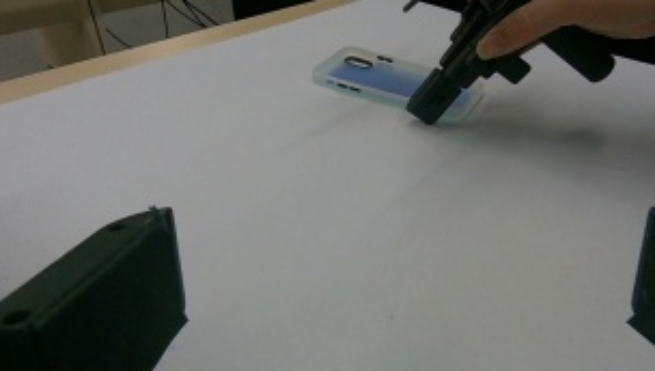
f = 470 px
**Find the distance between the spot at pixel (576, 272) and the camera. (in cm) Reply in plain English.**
Looking through the camera, the spot at pixel (576, 272) is about 25.0 cm away.

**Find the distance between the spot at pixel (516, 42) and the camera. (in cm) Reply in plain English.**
Looking through the camera, the spot at pixel (516, 42) is about 29.4 cm away.

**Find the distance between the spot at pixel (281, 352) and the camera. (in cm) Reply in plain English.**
Looking through the camera, the spot at pixel (281, 352) is about 21.1 cm away.

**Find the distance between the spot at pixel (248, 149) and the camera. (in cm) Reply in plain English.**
Looking through the camera, the spot at pixel (248, 149) is about 34.7 cm away.

